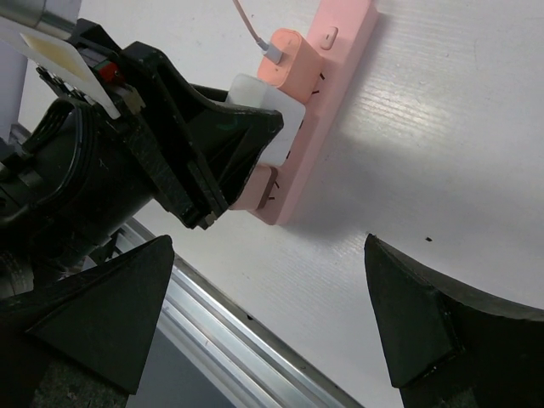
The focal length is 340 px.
How much more depth does the surface at [331, 193] have than the surface at [252, 154] in centimetres? A rough figure will do.
8 centimetres.
How far into the scene is the surface at [325, 293], counting from the camera in centimetres? A rough figure will do.
30 centimetres.
depth of the surface at [351, 206]
Use centimetres. A rough figure will do.
29 centimetres.
depth of the surface at [382, 210]
Use centimetres. A rough figure will do.
27 centimetres.
Estimate depth: the surface at [498, 210]. Use centimetres. A rough figure will do.
23 centimetres.
Tell me the distance from the viewpoint to the surface at [511, 184]. Use centimetres. A rough figure will do.
23 centimetres.
Please compute the straight-line distance between the surface at [498, 210] and the surface at [511, 184]. Use centimetres. A rough figure will do.
2 centimetres.
